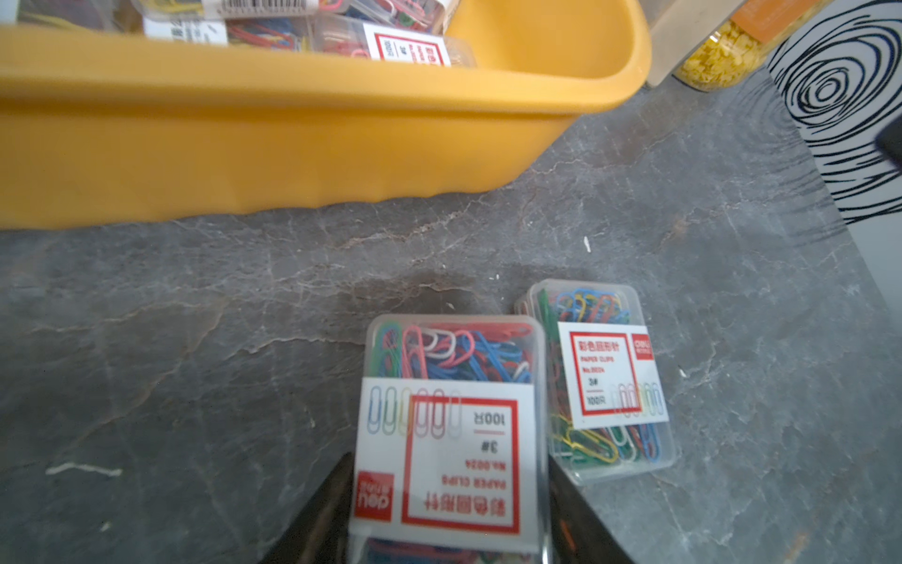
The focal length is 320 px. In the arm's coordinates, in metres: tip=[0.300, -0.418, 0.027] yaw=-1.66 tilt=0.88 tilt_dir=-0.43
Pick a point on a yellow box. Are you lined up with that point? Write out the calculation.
Yellow box: pixel (145, 130)
Where the gripper would land if it went straight down: (448, 463)
Offset right in the picture ≈ -0.077 m
Offset up in the picture ≈ 0.062 m
Picture right, in the arm's axes = (cos(yaw), sin(yaw)) = (cos(-1.66), sin(-1.66)) = (-0.089, -0.996)
Picture up, in the arm's axes = (-sin(yaw), cos(yaw)) = (0.996, -0.089)
Move = offset right × picture right + offset up × picture up = -0.077 × (-0.089, -0.996) + 0.062 × (0.996, -0.089) = (0.069, 0.071) m
Goal = tip + move = (0.300, -0.418) + (0.069, 0.071) = (0.369, -0.347) m
Length of the move = √(0.069² + 0.071²) = 0.099 m
Lined up (within 0.02 m)? 0.099 ≥ 0.02, so no
